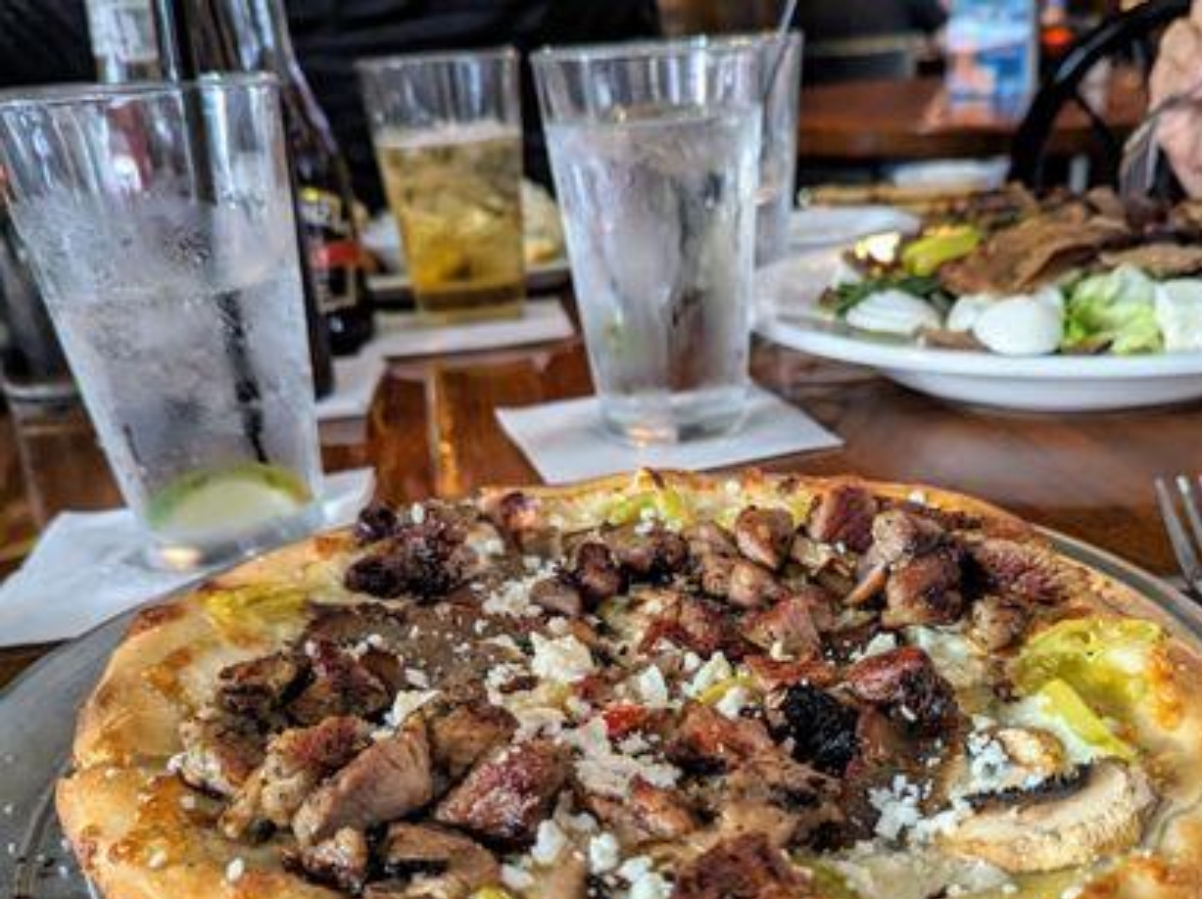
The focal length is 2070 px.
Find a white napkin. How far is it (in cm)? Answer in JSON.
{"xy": [603, 453], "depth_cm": 75.0}
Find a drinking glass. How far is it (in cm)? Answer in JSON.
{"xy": [659, 224], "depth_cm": 75.1}
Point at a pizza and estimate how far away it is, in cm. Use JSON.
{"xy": [674, 806], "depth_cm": 49.2}
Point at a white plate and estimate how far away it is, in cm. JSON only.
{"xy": [1103, 374], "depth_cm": 72.7}
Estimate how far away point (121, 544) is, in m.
0.686
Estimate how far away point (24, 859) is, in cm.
50.5
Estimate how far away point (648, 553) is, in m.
0.606
